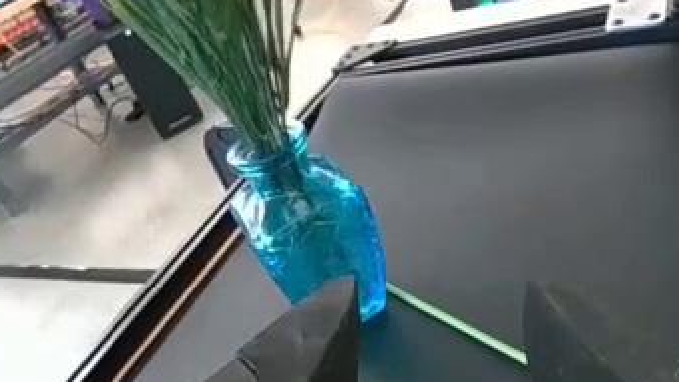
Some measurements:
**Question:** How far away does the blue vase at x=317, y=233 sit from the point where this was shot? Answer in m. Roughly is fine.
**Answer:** 0.35

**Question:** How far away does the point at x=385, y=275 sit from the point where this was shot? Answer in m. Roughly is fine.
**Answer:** 0.39

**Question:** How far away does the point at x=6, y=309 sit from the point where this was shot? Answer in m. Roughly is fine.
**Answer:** 2.60

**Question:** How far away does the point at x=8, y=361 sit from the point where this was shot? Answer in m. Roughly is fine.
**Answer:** 2.30

